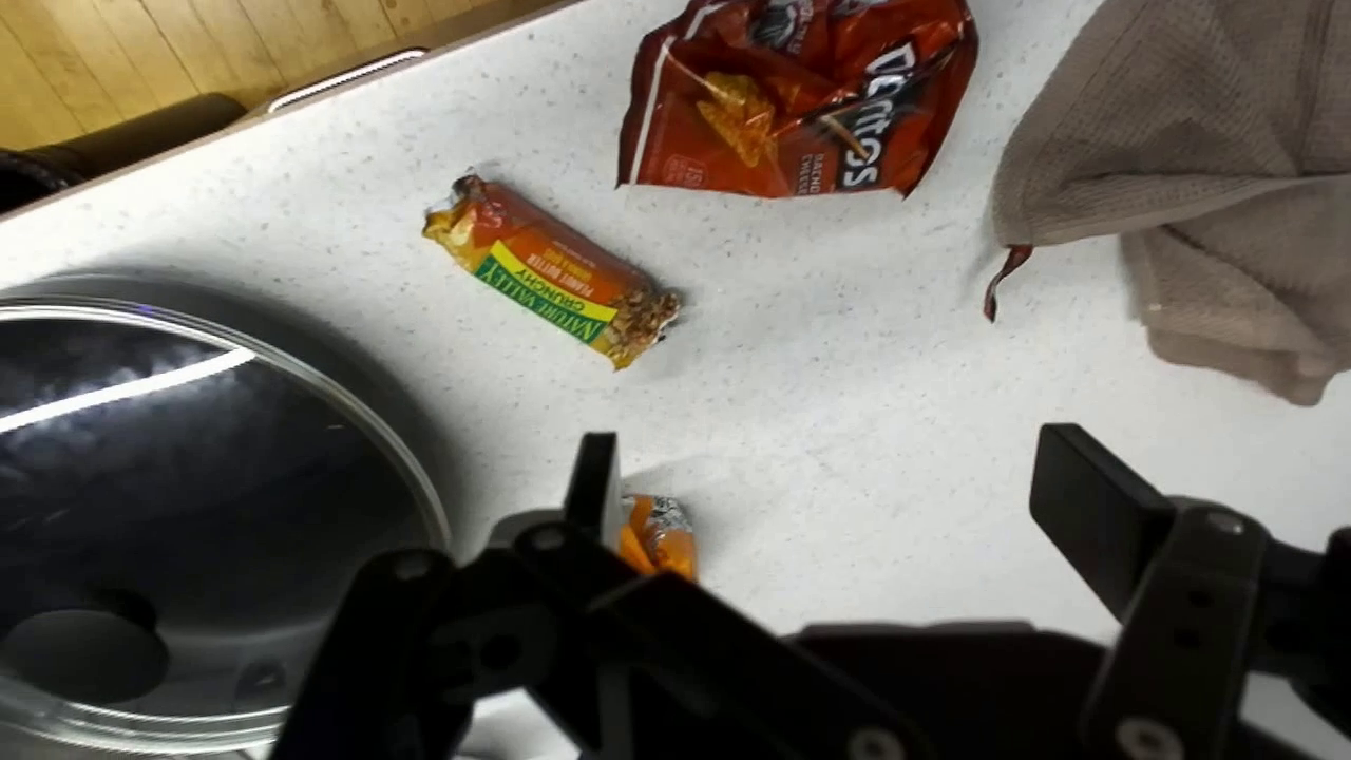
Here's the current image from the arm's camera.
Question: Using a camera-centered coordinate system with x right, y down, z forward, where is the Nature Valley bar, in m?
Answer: (-0.058, -0.048, 0.357)

